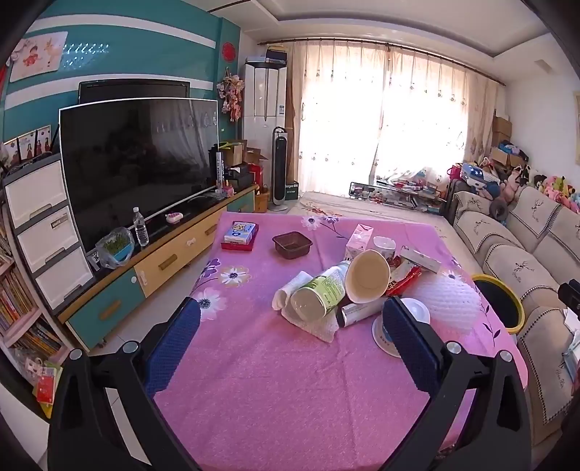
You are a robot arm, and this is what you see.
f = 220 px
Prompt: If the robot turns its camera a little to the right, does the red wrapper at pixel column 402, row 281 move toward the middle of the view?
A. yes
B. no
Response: A.

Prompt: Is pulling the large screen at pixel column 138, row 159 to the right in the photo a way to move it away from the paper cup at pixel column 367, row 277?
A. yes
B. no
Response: B.

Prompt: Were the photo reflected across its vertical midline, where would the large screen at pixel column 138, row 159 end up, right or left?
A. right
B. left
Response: A.

